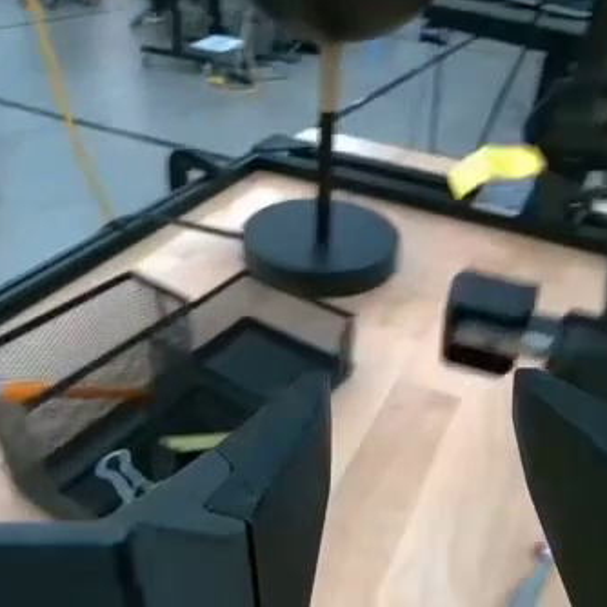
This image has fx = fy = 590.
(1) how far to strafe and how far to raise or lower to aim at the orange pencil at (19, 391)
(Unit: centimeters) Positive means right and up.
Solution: (-16.5, -7.8)
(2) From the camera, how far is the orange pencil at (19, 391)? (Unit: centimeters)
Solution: 26.1
